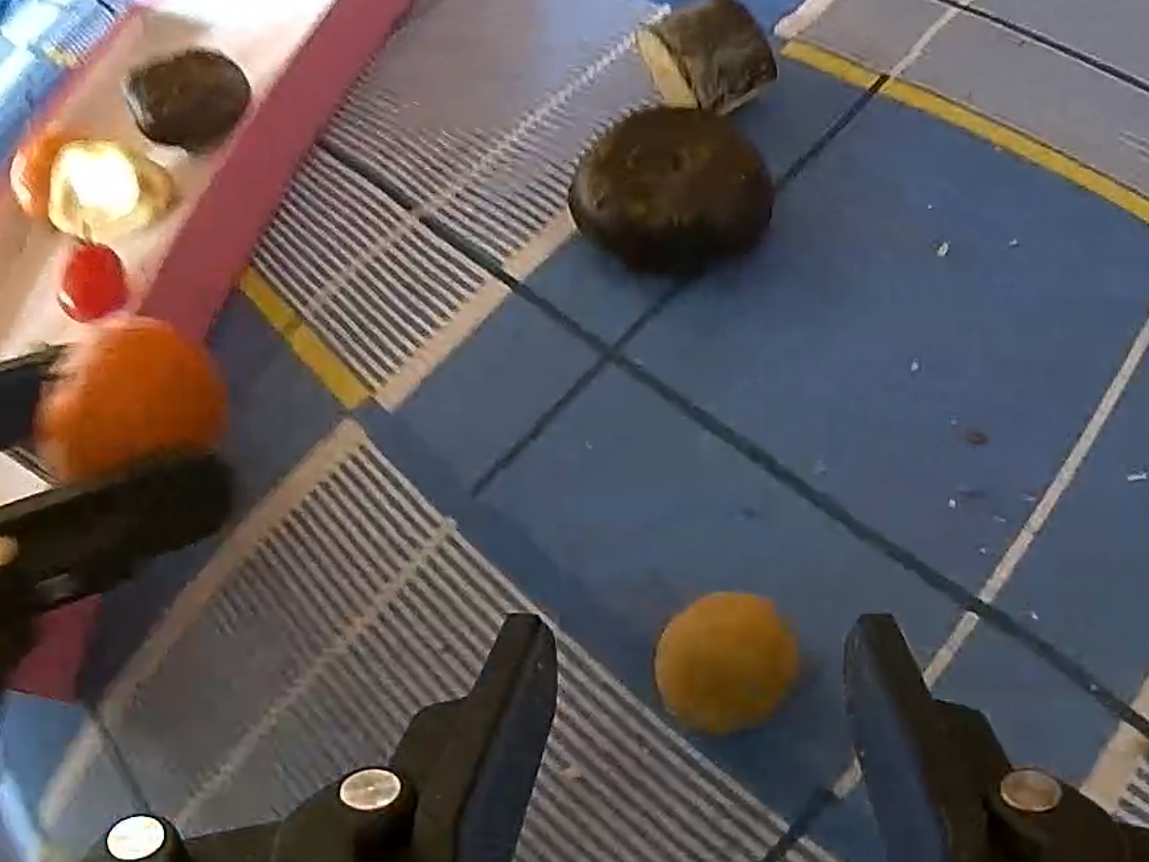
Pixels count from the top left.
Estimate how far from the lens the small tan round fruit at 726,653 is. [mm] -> 127 mm
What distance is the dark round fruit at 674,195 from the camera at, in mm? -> 174 mm
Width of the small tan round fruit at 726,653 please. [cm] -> 2.4 cm
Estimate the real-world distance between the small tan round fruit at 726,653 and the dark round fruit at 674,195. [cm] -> 9.9 cm
